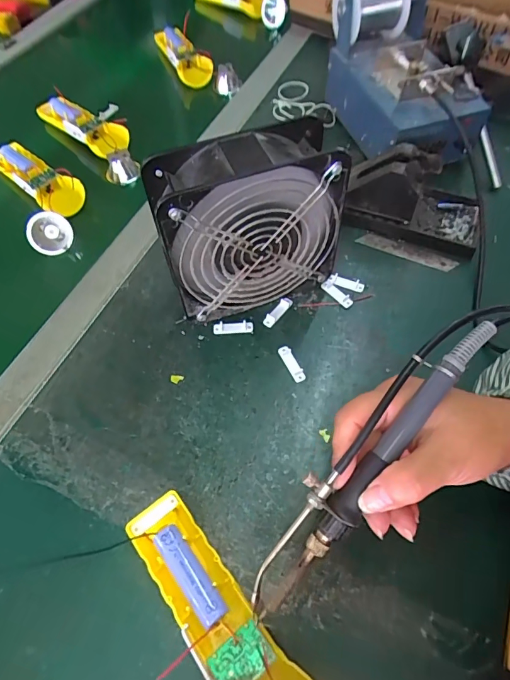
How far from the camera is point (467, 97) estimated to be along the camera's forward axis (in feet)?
1.540

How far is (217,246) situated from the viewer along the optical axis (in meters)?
0.328

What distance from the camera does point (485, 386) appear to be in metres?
0.296

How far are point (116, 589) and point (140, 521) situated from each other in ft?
0.154

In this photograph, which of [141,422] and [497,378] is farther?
[141,422]

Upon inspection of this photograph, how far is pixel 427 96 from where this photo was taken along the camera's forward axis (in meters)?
0.464

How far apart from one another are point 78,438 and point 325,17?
70.5cm

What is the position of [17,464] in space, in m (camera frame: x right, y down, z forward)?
(-0.191, 0.101, 0.341)

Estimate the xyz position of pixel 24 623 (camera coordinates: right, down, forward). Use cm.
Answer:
(-15.6, 19.1, 28.6)

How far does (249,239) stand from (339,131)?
13.05 inches

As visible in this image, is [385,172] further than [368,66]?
No

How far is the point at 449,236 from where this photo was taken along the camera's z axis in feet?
1.480

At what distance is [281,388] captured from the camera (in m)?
0.370

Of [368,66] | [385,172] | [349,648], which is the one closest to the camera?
[349,648]

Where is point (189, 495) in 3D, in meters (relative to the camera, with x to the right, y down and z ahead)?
(-0.050, 0.120, 0.324)

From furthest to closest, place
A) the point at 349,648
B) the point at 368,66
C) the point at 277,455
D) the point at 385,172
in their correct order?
the point at 368,66 → the point at 385,172 → the point at 277,455 → the point at 349,648

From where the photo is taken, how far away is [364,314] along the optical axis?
407 millimetres

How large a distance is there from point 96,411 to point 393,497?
253 millimetres

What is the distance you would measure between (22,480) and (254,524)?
7.30 inches

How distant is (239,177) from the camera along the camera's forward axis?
0.934 ft

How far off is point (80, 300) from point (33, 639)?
0.909ft

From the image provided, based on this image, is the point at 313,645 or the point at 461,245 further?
the point at 461,245

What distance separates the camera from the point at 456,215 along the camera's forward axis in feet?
1.517
